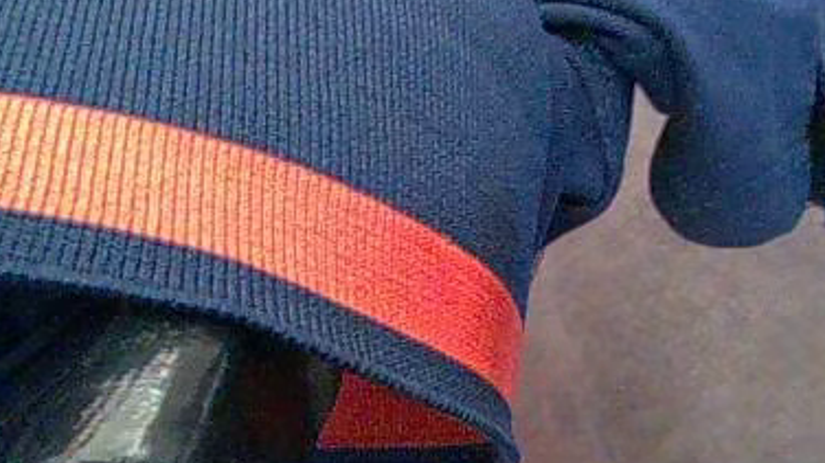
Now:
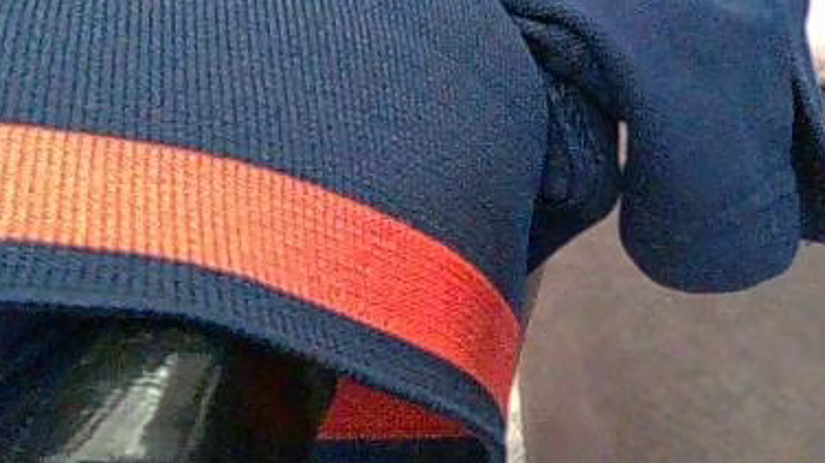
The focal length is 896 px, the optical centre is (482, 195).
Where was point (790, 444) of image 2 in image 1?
[753, 351]
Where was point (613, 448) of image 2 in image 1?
[586, 360]
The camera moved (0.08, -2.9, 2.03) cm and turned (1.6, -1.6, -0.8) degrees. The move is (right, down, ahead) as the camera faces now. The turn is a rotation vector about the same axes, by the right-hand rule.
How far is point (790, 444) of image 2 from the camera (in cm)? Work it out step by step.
Same point in image 1: (753, 351)
Lens distortion: small
Corrected for the turn = (753, 351) rotated by (-1.6, 1.6, 0.8) degrees = (780, 382)
Shift in y = 382 − 444 = -62 px
Pixels from centre = 382 − 195 = 187 px
Depth = (focal length × move down − pixels from centre × move ahead) / shift = (896 × (-2.9) − 187 × 2.03) / (-62) = (-2598.4 − 379.61) / (-62) = -2978.01 / (-62) = 48.0 cm
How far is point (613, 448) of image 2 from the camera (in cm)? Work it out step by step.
Same point in image 1: (586, 360)
Lens distortion: small
Corrected for the turn = (586, 360) rotated by (-1.6, 1.6, 0.8) degrees = (610, 388)
Shift in y = 388 − 448 = -60 px
Pixels from centre = 388 − 195 = 193 px
Depth = (focal length × move down − pixels from centre × move ahead) / shift = (896 × (-2.9) − 193 × 2.03) / (-60) = (-2598.4 − 391.79) / (-60) = -2990.19 / (-60) = 49.8 cm
